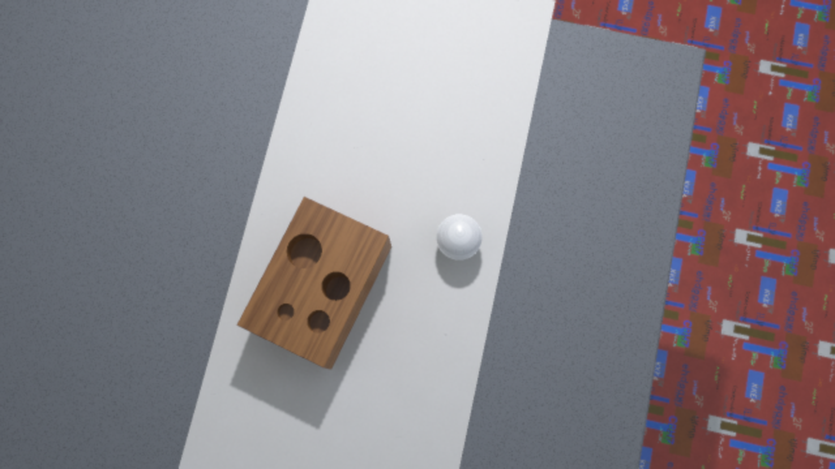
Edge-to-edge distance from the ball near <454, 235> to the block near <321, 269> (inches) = 1.6
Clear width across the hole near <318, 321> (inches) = 0.7
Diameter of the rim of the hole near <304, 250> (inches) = 1.2
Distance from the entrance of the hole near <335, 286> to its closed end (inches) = 1.1
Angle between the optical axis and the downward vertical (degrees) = 12
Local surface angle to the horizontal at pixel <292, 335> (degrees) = 0
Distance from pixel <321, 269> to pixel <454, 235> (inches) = 4.5
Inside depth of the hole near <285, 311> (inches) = 0.4
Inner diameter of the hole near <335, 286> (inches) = 0.9
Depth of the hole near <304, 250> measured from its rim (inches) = 0.8
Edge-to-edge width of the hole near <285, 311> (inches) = 0.6
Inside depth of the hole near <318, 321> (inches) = 0.6
